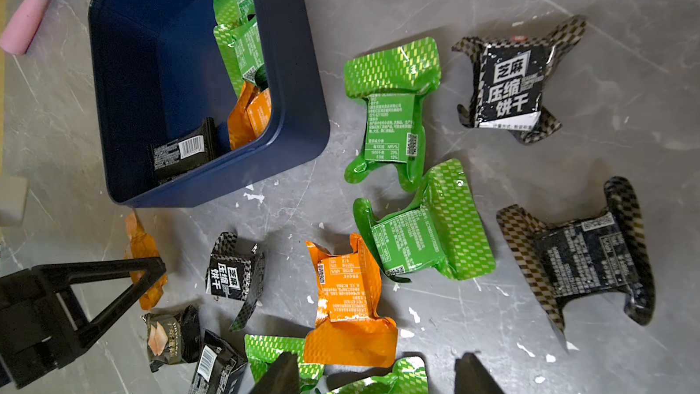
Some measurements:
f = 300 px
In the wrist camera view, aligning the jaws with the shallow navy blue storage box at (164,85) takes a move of 217 millimetres to the left and 48 millimetres up.
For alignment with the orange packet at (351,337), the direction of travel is left.
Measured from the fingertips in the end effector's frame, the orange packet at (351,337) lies 13 millimetres to the left, 81 millimetres down and 79 millimetres forward.
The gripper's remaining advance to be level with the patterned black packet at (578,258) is 62 millimetres.
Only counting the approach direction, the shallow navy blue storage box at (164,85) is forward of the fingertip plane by 262 millimetres.
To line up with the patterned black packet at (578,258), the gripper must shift right.
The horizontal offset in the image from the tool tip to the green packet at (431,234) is 37 millimetres to the right.
